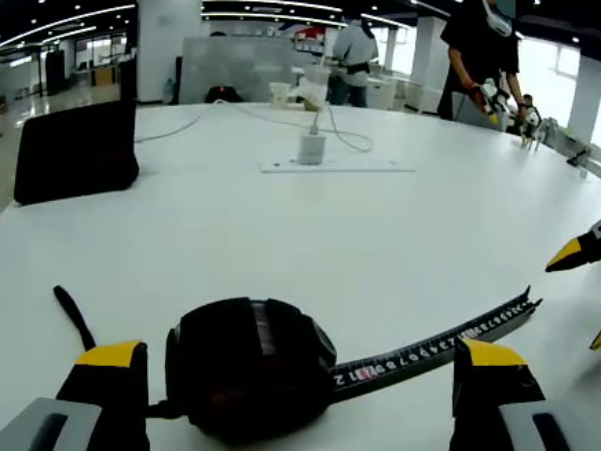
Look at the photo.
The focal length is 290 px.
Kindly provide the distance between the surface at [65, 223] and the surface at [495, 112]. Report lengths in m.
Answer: Approximately 1.618 meters.
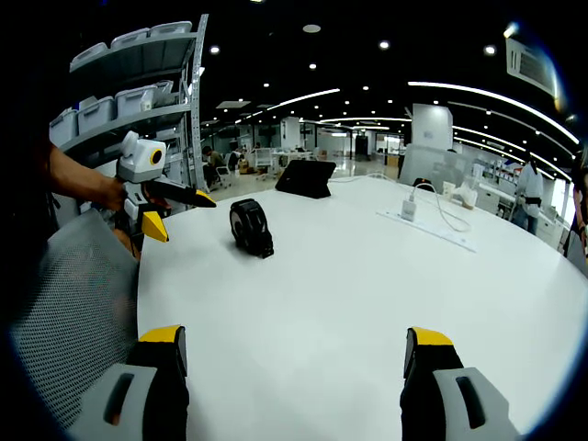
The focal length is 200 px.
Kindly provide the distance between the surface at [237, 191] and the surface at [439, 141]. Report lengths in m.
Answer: Approximately 4.987 meters.
